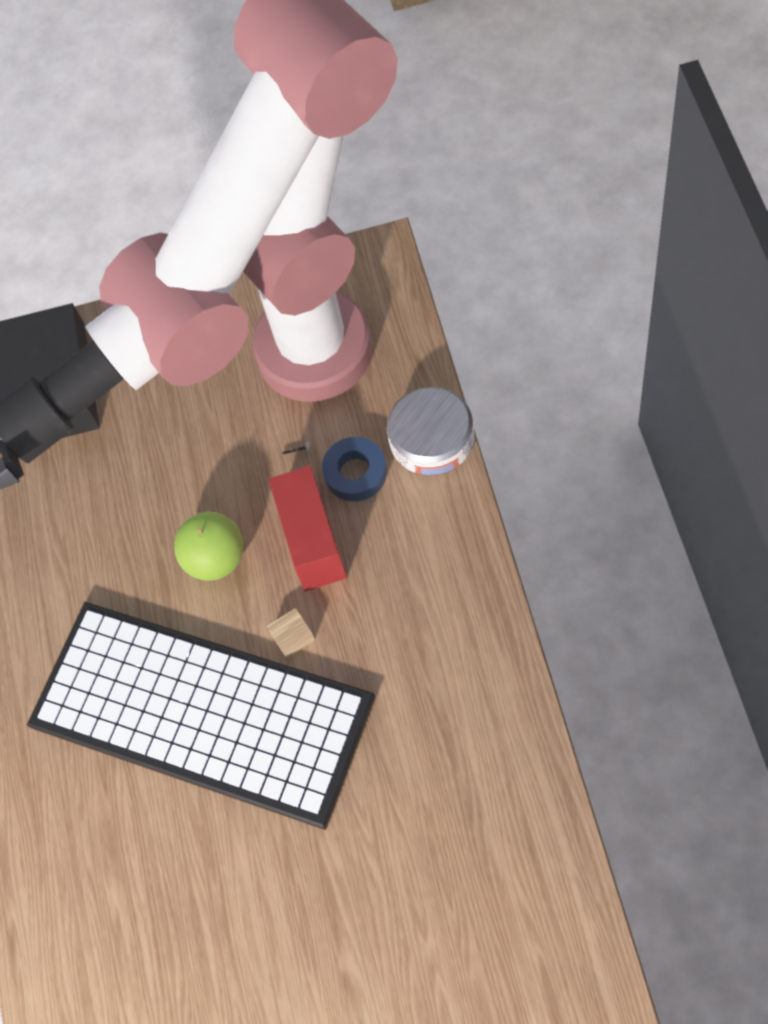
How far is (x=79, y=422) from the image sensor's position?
1.424 metres

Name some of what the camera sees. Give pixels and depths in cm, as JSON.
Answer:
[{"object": "block", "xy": [291, 633], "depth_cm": 129.9}]

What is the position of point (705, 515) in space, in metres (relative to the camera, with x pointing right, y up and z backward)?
(0.422, -0.005, -1.830)

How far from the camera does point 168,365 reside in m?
1.196

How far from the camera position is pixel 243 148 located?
3.706 ft

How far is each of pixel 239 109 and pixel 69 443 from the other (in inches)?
17.73

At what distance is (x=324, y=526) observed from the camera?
1300 mm

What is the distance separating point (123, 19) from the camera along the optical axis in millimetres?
2580

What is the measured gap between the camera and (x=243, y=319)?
121.7 centimetres

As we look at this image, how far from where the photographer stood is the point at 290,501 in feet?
4.315

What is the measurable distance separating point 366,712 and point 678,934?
74.7cm

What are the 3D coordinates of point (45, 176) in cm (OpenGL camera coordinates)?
(-59.3, 58.8, -244.1)

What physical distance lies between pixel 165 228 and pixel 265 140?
4.210 feet

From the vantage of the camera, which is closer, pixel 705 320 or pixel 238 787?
pixel 238 787

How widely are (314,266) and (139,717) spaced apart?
44.3 centimetres

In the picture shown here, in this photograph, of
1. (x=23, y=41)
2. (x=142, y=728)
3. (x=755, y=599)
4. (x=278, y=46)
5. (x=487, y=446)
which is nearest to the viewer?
(x=278, y=46)

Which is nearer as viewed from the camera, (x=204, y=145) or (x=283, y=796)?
(x=283, y=796)

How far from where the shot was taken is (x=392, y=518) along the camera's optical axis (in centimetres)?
136.3
